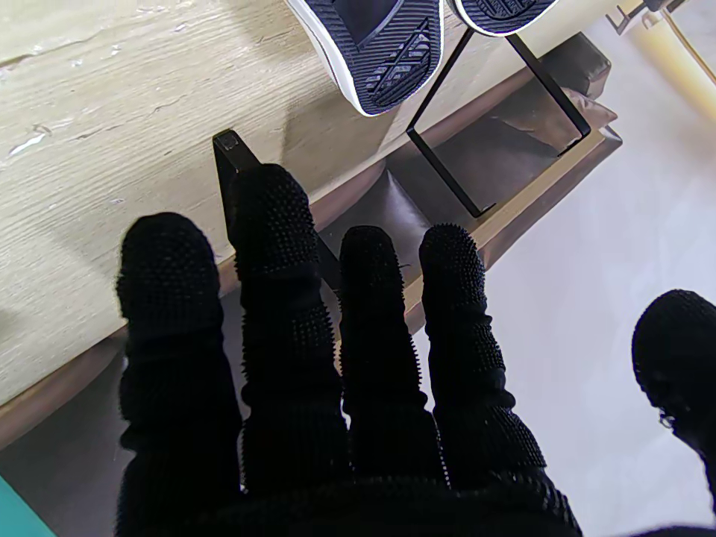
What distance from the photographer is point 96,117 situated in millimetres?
190

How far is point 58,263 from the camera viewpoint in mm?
270

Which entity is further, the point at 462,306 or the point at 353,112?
the point at 353,112

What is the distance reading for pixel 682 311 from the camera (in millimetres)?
77

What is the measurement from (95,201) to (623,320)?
24.60 inches

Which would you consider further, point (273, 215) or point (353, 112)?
point (353, 112)

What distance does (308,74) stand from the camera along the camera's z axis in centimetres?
28.2

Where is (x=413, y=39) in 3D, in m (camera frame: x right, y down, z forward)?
(0.028, -0.115, 0.202)

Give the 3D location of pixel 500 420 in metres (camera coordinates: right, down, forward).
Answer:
(0.039, 0.041, 0.111)

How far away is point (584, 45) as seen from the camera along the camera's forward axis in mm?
713

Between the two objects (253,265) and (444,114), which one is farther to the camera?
(444,114)

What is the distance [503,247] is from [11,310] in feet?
1.74

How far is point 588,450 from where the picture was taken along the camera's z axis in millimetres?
503

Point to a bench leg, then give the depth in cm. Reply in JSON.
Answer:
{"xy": [445, 174], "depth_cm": 54.9}

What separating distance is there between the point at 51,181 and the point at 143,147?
48 mm

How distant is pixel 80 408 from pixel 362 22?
0.47 m

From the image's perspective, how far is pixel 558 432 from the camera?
1.653 ft

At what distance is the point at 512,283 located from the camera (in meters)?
0.56
